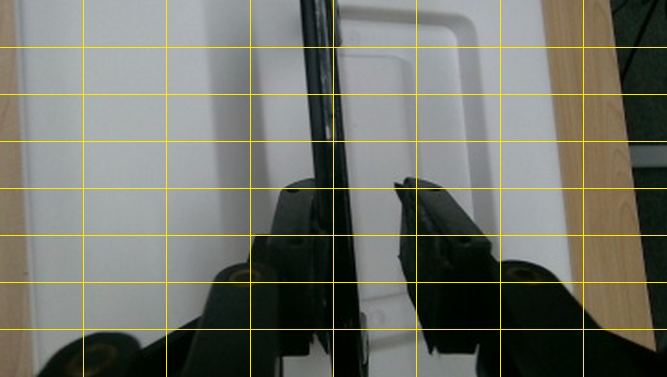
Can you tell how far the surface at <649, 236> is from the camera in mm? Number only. 1247
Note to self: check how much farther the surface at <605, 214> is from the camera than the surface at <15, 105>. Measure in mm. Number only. 128
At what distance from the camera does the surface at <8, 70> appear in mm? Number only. 223
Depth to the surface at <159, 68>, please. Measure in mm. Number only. 219
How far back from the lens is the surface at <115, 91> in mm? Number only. 213
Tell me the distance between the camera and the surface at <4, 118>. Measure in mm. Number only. 222
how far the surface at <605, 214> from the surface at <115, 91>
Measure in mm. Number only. 389
